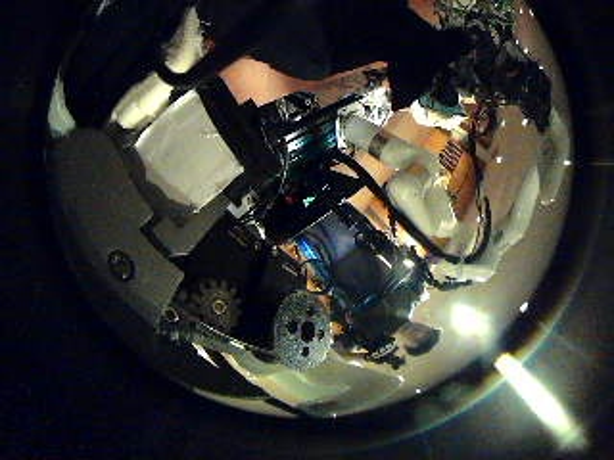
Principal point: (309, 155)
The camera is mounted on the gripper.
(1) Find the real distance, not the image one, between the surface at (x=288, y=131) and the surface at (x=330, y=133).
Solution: about 15.0 cm
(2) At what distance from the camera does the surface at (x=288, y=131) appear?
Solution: about 39.0 cm
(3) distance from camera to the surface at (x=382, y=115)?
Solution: about 151.8 cm
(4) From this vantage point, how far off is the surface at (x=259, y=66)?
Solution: about 20.3 cm
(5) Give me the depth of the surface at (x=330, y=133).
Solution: about 47.0 cm
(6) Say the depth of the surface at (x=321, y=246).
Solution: about 69.3 cm
